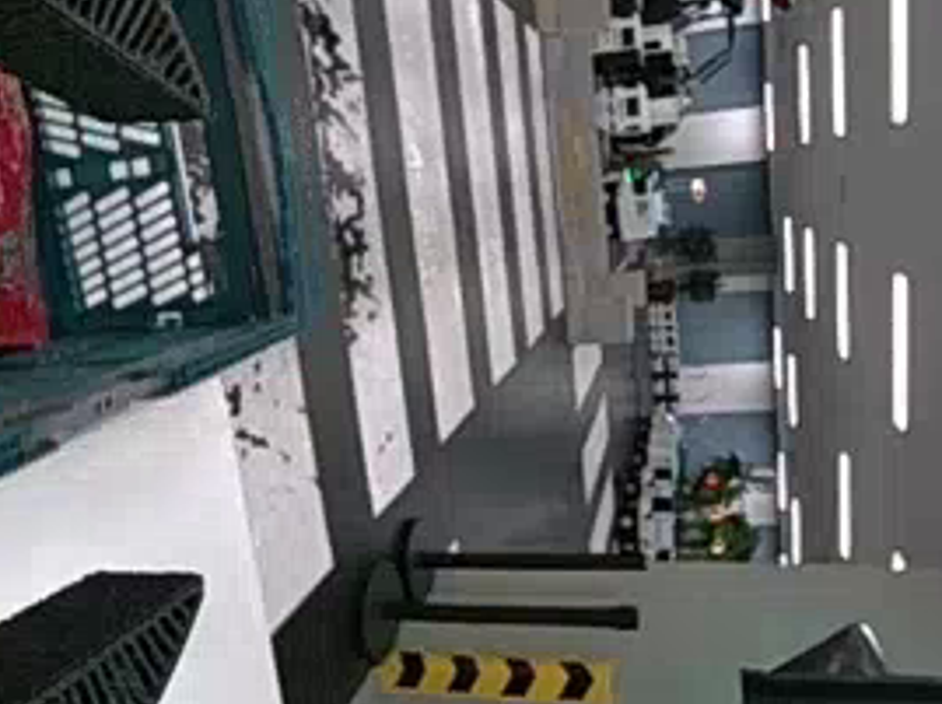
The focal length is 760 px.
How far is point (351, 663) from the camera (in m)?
2.387
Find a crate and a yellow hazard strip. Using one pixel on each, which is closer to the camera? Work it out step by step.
Crate: pixel (180, 285), depth ~ 42.1 cm
Yellow hazard strip: pixel (572, 681), depth ~ 237.8 cm
Compare the depths: 42.1 < 237.8
Closer: crate
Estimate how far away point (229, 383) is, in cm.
184.0
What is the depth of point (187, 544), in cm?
55.4
